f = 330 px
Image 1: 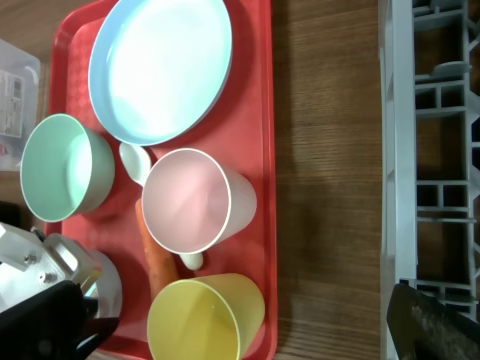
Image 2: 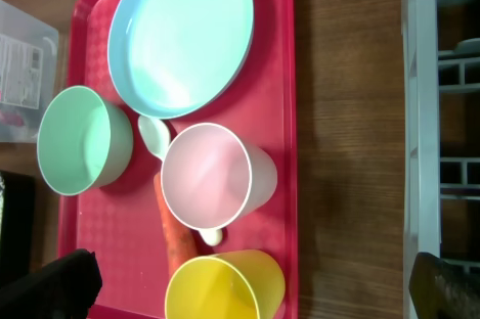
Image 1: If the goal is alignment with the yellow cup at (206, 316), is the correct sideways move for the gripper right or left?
left
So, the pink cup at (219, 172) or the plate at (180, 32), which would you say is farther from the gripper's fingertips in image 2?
plate
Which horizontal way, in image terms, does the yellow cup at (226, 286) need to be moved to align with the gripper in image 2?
right
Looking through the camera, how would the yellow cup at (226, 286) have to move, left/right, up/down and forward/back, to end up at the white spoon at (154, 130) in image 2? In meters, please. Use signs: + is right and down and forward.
[-0.082, -0.141, 0.061]
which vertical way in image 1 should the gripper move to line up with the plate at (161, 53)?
up
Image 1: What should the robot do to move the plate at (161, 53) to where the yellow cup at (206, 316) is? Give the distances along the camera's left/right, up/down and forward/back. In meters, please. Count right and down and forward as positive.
[0.055, 0.264, -0.066]
